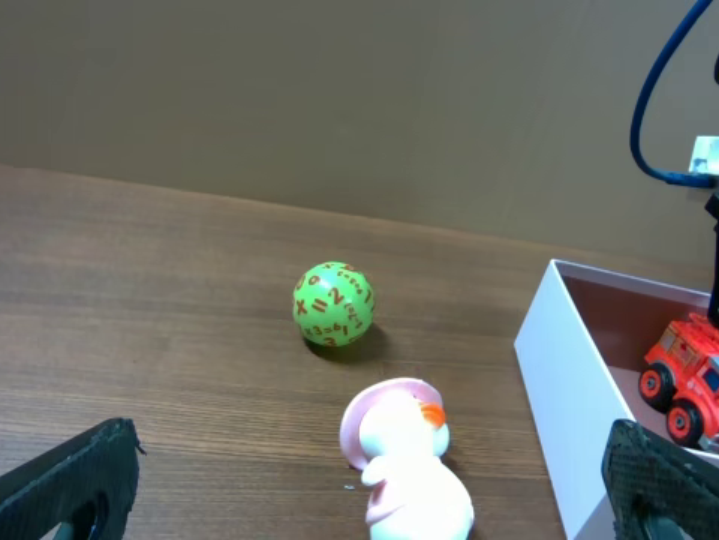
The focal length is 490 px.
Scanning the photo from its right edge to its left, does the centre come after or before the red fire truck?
after
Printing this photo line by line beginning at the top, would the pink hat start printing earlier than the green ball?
no
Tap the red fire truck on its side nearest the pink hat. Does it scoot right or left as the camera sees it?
right
